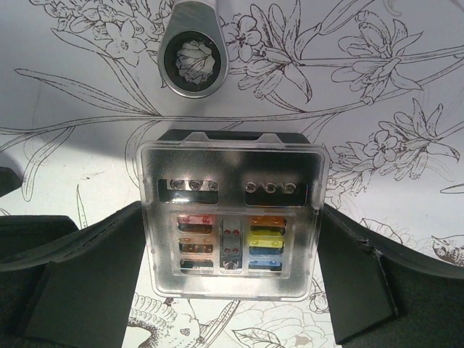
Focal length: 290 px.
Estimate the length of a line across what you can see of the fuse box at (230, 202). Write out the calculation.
Physical size ≈ 9.0 cm
Endpoints: (228, 298), (233, 132)
Size in pixels = √((233 − 228)² + (298 − 132)²) = 166 px
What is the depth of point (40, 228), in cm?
12.2
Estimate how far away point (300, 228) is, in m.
0.14
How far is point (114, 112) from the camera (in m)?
0.16
